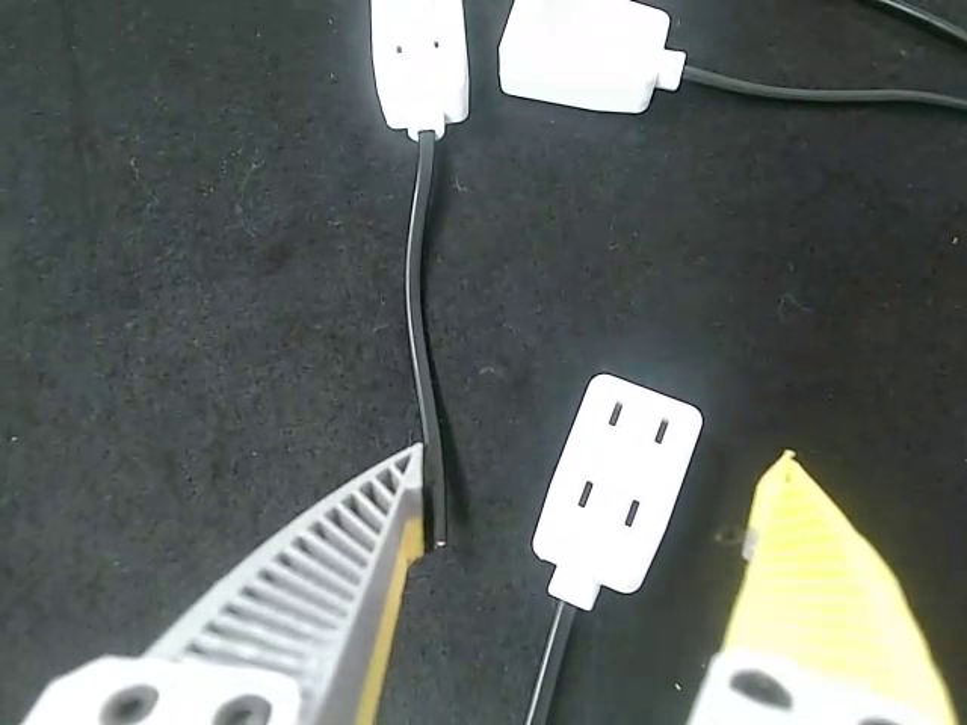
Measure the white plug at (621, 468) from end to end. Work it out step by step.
Actual size ≈ 5.5 cm
Edge pixels: (570, 602), (652, 391)
Size in pixels = √((652 − 570)² + (602 − 391)²) = 226 px
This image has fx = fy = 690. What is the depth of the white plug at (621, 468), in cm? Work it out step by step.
Distance = focal length × actual size ÷ size in pixels = 690 × 5.5 ÷ 226 = 16.8 cm
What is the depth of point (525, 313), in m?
0.201
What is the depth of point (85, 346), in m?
0.211
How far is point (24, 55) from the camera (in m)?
0.249
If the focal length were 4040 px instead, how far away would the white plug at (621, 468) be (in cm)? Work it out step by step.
Distance = focal length × actual size ÷ size in pixels = 4040 × 5.5 ÷ 226 = 98.3 cm
